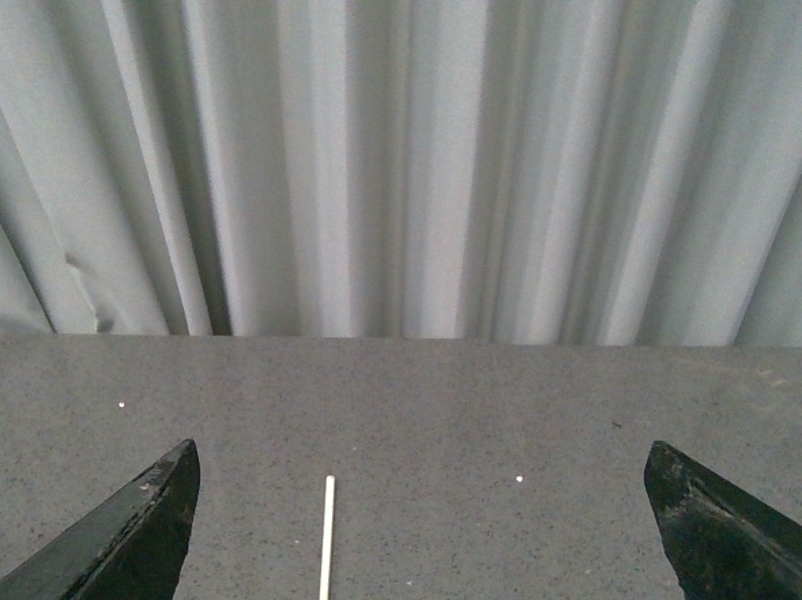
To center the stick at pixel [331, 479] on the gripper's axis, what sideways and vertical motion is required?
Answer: Left: 4.0 cm / down: 28.4 cm.
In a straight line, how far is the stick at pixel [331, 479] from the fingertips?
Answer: 39.7 cm.
